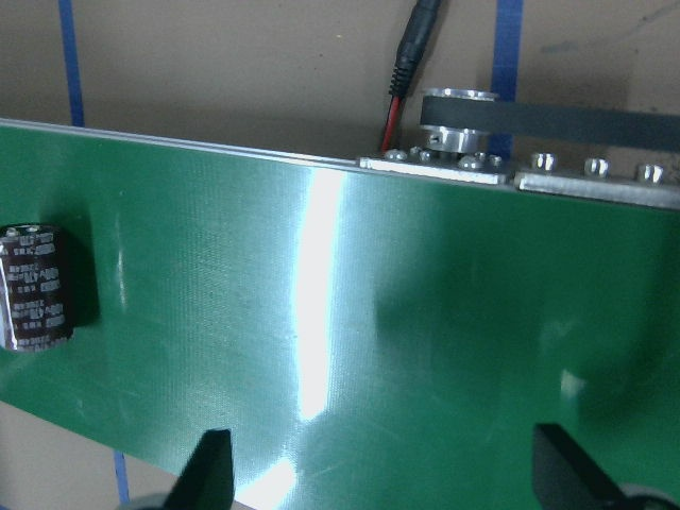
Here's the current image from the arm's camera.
how about the capacitor at pixel (34,305), up or down from the gripper's centerline in the gripper cam?
(A) up
(B) down

(A)

Suppose you drive the end effector forward by 1 inch. Would you still come up short of the capacitor at pixel (34,305)?
(A) No
(B) Yes

(B)

Could you work out how far sideways the hand needs to shift to line up with the capacitor at pixel (34,305)?
(A) left: 5.7 inches
(B) right: 5.7 inches

(A)

